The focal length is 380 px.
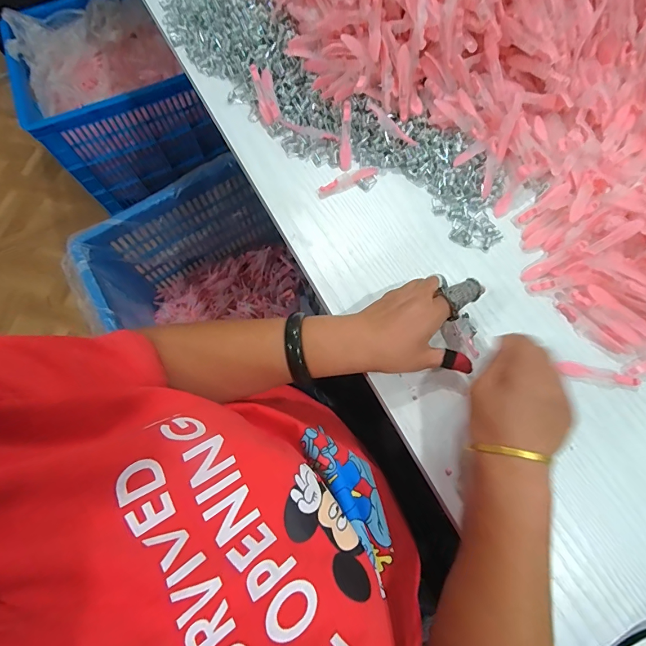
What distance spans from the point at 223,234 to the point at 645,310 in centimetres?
98.9

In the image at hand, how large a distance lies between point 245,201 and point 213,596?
0.957 m

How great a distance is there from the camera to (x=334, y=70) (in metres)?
0.463

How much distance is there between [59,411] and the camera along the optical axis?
21.2 cm

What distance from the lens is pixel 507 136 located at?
0.456 metres

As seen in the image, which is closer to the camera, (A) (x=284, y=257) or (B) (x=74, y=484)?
(B) (x=74, y=484)

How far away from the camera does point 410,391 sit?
383 millimetres

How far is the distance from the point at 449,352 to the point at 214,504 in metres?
0.246

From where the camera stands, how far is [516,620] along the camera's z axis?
0.876 ft

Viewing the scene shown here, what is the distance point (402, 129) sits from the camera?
1.521ft

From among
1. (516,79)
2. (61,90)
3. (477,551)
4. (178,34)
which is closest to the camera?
(477,551)

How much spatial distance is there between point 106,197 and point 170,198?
550 millimetres

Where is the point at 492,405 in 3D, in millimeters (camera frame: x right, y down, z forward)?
(137, 67, 307)

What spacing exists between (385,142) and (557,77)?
0.699 ft

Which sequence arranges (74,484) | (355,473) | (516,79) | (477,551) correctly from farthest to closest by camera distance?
(516,79) → (355,473) → (477,551) → (74,484)

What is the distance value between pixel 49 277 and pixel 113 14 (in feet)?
2.983

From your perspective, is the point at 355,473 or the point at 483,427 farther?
the point at 355,473

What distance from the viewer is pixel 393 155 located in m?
0.468

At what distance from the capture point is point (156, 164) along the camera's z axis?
1232 millimetres

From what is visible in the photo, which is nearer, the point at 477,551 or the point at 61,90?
the point at 477,551

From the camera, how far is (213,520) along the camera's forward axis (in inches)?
9.45

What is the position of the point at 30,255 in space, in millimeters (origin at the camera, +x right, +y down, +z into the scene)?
(-1092, -252, 1395)

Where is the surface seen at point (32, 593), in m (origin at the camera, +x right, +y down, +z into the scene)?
(-0.128, 0.119, 0.165)
